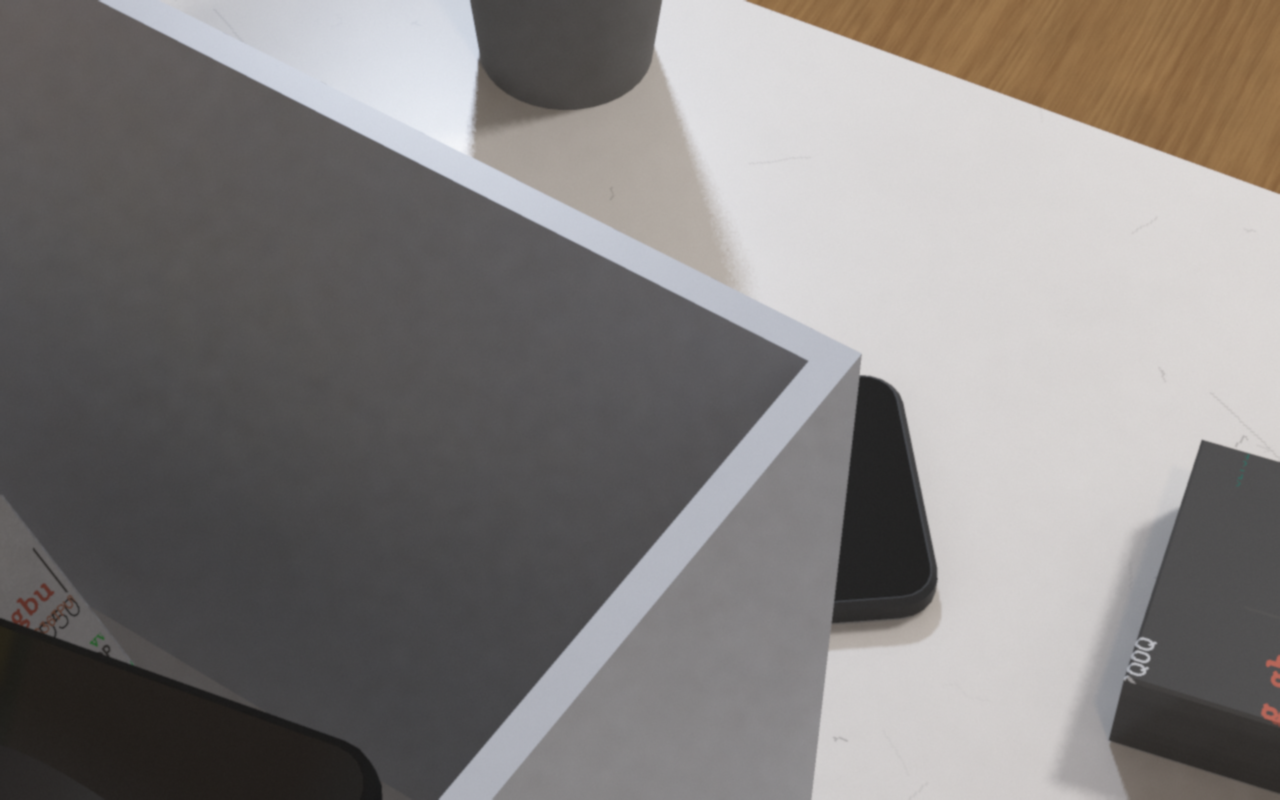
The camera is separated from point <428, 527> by 23.6 inches.
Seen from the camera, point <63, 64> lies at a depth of 22.2 inches.
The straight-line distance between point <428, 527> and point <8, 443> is 5.4 inches.
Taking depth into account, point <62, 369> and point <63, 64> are 4.0 inches apart.
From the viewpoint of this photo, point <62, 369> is 25.5 inches away.
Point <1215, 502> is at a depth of 28.3 inches.
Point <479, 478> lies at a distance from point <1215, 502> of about 8.7 inches.
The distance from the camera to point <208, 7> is 34.0 inches.
